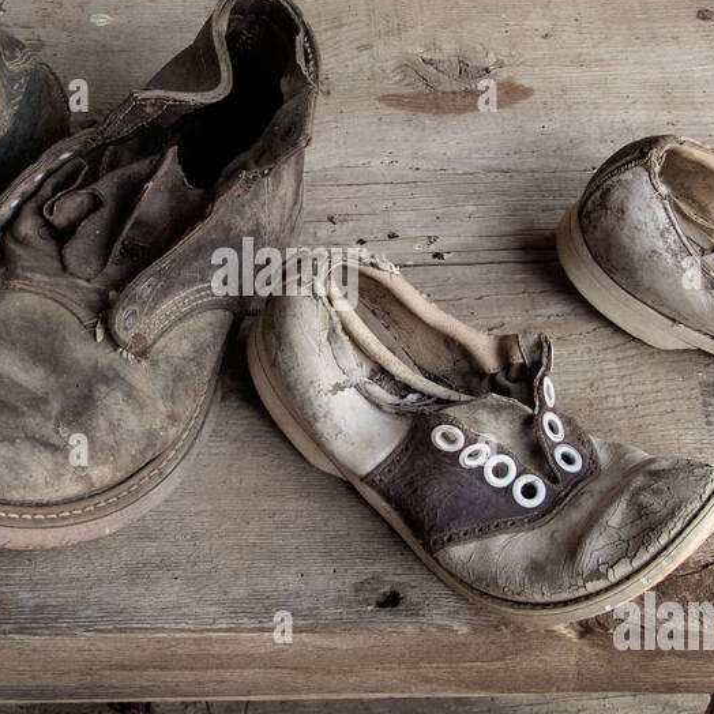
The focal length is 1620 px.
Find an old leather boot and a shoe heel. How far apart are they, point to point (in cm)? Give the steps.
Old leather boot: pixel (105, 301), depth: about 65.8 cm
Shoe heel: pixel (284, 408), depth: about 66.3 cm
Offset across the image: about 8.5 cm
Depth offset = 66.3 - 65.8 = 0.5 cm
Distance = sqrt(offset across the image^2 + depth offset^2) = sqrt(8.5^2 + 0.5^2) = 8.5 cm
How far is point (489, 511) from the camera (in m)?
0.62
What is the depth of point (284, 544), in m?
0.65
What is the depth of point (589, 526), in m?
0.61
